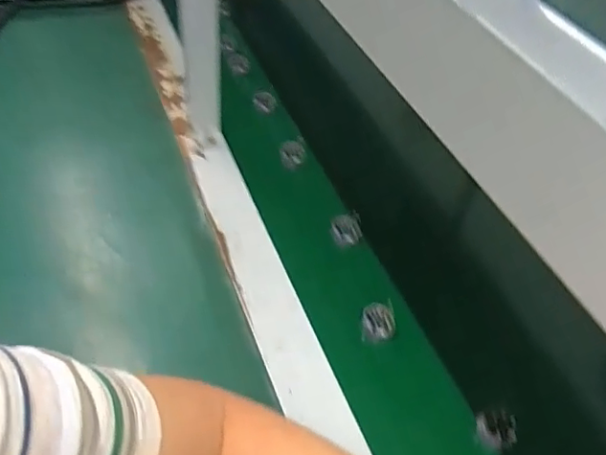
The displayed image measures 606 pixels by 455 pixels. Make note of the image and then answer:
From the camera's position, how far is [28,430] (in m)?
0.251

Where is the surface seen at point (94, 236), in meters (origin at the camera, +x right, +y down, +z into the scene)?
(-0.212, 0.009, 0.606)

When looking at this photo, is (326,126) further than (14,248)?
Yes

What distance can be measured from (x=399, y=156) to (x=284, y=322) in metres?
0.596

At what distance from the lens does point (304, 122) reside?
97.5cm

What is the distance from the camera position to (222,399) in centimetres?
35.3

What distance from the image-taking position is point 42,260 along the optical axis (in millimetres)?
572

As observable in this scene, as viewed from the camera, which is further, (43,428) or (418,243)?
(418,243)

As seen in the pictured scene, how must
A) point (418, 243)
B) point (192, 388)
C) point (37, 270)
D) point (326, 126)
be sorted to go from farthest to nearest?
point (418, 243) > point (326, 126) > point (37, 270) > point (192, 388)

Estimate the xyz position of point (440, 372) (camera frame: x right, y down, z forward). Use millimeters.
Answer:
(112, 118, 473)

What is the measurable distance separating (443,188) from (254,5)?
1.489 feet

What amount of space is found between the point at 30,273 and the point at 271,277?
236 mm

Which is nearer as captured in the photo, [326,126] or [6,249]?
[6,249]

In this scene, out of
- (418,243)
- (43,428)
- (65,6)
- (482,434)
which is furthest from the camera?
(418,243)

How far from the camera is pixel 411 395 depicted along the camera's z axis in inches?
18.84

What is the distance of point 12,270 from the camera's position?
1.871 feet

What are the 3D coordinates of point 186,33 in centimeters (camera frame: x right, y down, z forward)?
(-20.5, -34.2, 105.9)

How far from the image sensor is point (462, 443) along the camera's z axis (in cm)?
43.5

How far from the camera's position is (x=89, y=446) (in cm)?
26.9

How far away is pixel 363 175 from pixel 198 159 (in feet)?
1.541

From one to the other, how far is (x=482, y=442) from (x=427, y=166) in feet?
2.143

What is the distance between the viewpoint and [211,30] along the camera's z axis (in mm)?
1022

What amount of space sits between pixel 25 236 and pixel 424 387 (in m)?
0.404
